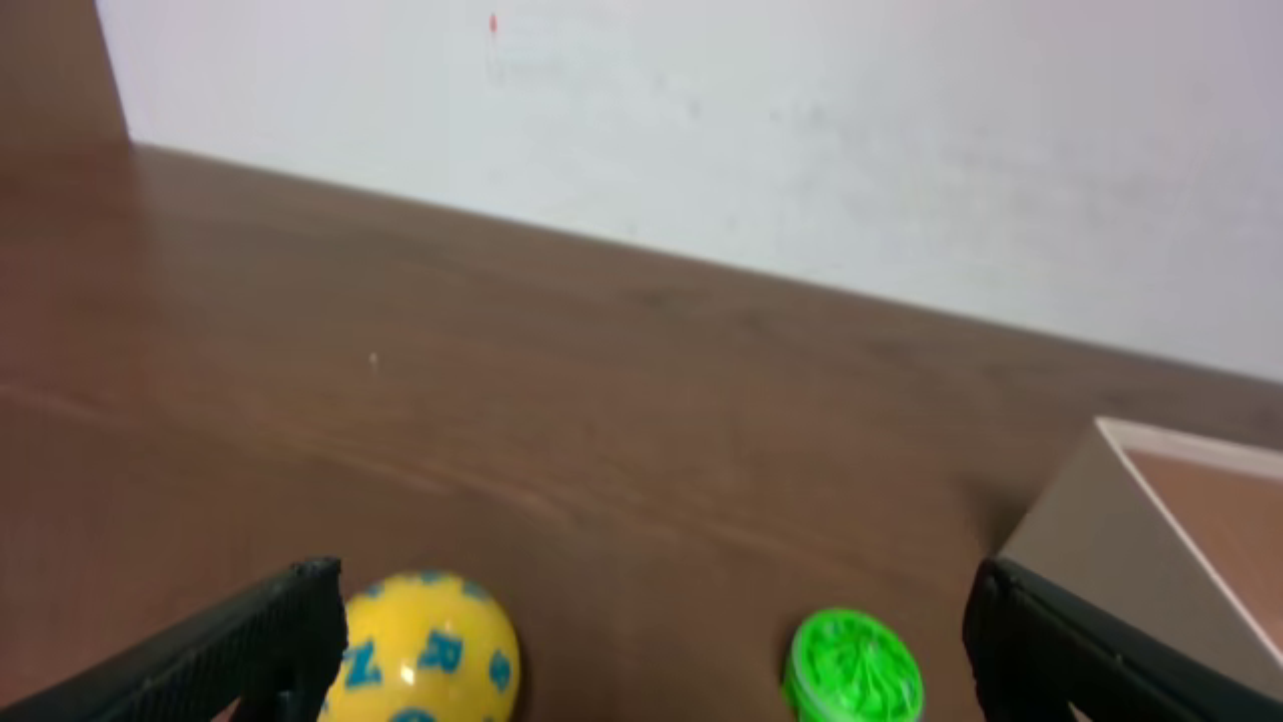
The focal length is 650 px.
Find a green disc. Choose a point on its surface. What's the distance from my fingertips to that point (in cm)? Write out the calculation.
Where the fingertips would meet: at (640, 593), depth: about 9.5 cm
Green disc: at (852, 678), depth: about 24.4 cm
Forward = object depth - fingertip depth = 24.4 - 9.5 = 14.9 cm
Right of the fingertips: about 7.9 cm
Down from the fingertips: about 8.6 cm
Straight-line distance = sqrt(forward^2 + right^2 + down^2) = sqrt(14.9^2 + 7.9^2 + 8.6^2) = 18.9 cm
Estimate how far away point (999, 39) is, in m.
0.49
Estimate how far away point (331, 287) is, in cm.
46.7
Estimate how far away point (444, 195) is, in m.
0.61
